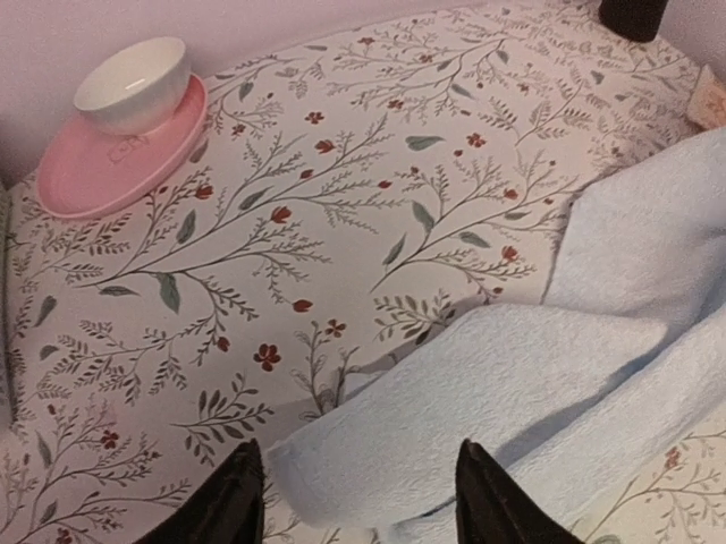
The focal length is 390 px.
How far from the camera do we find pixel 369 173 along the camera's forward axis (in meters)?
0.291

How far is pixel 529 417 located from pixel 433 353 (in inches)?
2.69

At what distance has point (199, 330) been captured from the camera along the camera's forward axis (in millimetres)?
238

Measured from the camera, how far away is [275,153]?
12.09 inches

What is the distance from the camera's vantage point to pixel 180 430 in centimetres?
20.7

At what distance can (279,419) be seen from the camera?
0.210m

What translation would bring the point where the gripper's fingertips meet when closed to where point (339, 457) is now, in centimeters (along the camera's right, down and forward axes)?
(-1.0, 4.5, 8.7)

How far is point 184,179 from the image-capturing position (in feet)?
0.989

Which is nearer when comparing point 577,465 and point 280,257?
point 577,465

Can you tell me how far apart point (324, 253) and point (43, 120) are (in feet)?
1.226

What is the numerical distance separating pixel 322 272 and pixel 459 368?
107mm

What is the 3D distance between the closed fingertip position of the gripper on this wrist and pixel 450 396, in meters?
0.123

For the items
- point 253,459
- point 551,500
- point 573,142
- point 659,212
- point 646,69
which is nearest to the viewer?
point 253,459

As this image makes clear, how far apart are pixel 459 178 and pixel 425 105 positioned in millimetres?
90

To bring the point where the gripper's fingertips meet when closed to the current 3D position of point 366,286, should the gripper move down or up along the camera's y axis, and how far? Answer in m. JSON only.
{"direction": "up", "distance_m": 0.039}

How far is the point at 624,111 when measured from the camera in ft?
1.064

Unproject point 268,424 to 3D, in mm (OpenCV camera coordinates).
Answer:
(-53, 92, 209)

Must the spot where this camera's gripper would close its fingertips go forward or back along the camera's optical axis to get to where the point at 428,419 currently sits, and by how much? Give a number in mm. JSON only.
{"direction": "forward", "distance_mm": 104}

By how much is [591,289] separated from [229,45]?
0.432 metres

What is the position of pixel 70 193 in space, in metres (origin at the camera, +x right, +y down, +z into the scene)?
(-0.282, -0.071, 0.301)

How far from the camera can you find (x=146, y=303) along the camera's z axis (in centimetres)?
24.9

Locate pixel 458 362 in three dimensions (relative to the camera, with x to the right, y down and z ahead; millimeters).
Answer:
(57, 55, 213)

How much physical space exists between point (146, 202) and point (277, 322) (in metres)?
0.167

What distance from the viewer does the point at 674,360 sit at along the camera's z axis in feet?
0.586

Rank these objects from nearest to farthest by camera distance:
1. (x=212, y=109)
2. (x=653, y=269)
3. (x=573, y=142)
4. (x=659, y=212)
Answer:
(x=653, y=269)
(x=659, y=212)
(x=573, y=142)
(x=212, y=109)

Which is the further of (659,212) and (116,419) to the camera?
(659,212)

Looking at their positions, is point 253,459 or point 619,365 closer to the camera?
point 253,459
